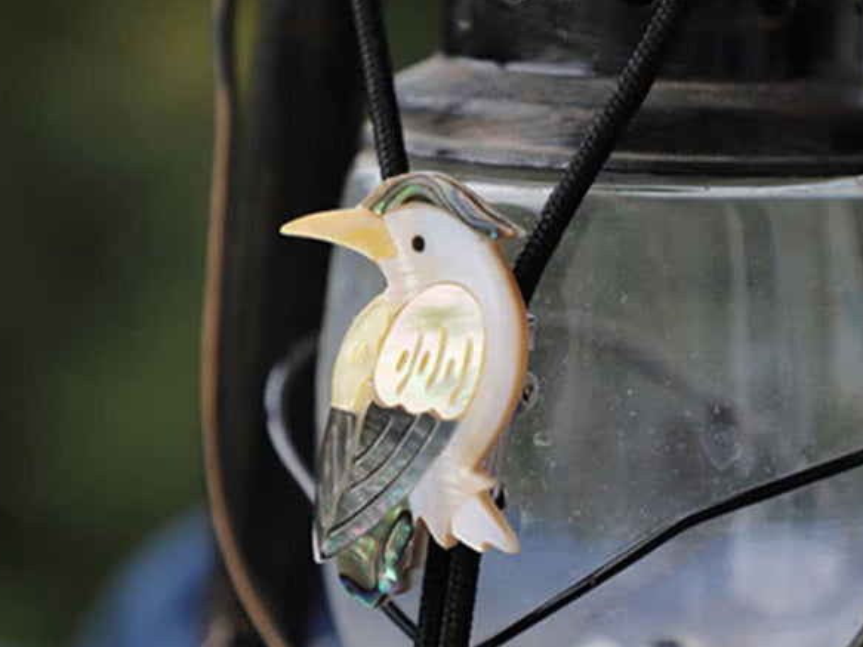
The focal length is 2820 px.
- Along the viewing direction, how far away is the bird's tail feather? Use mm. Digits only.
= 367
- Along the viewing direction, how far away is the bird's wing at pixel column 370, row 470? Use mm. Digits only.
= 367
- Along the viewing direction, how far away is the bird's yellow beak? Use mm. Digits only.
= 374
